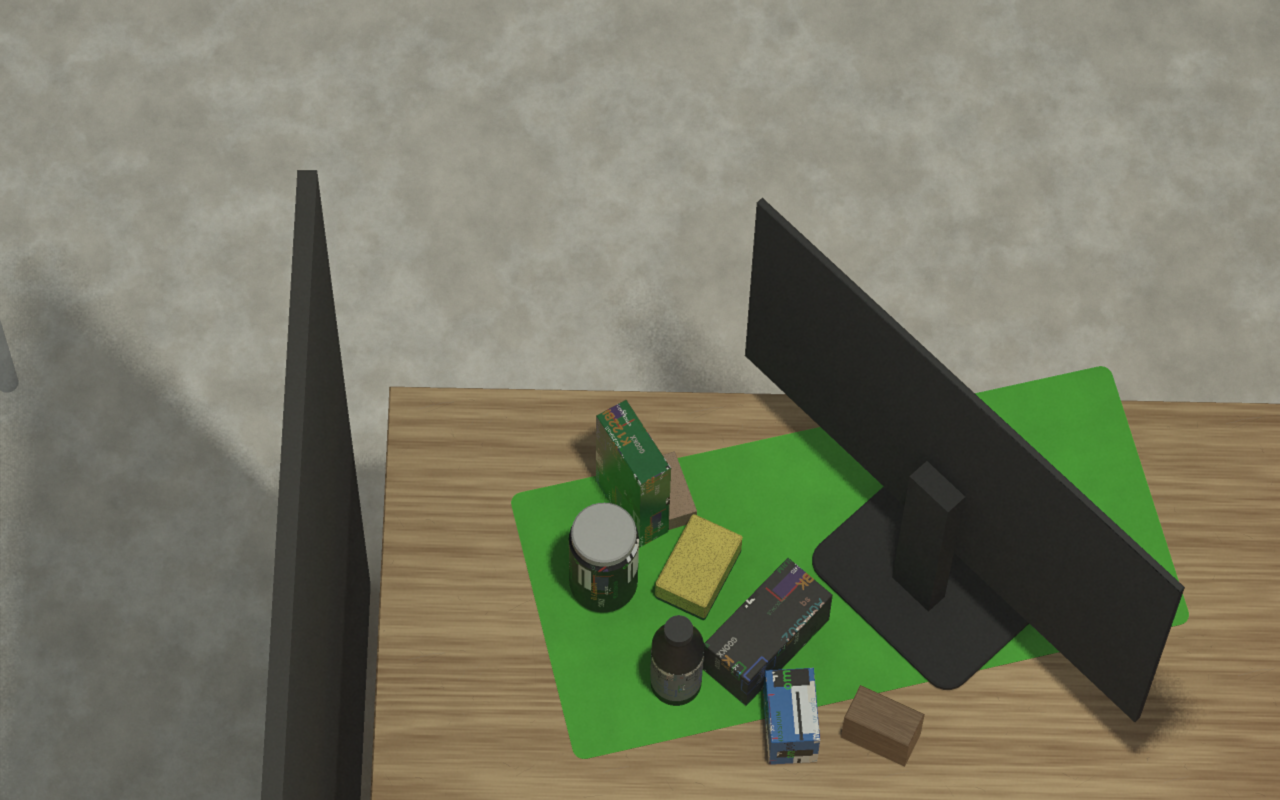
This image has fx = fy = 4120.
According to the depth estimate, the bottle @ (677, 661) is 14.0 ft from the camera.
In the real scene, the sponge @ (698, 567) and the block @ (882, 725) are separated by 0.9 ft, point to point.
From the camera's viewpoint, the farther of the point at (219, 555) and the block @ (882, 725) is the point at (219, 555).
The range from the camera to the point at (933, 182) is 17.5 ft.
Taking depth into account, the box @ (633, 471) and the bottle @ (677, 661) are 0.7 ft apart.
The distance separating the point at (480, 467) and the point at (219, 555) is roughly 2.3 ft.
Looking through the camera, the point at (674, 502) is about 14.6 ft away.
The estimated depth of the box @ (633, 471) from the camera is 14.1 ft.
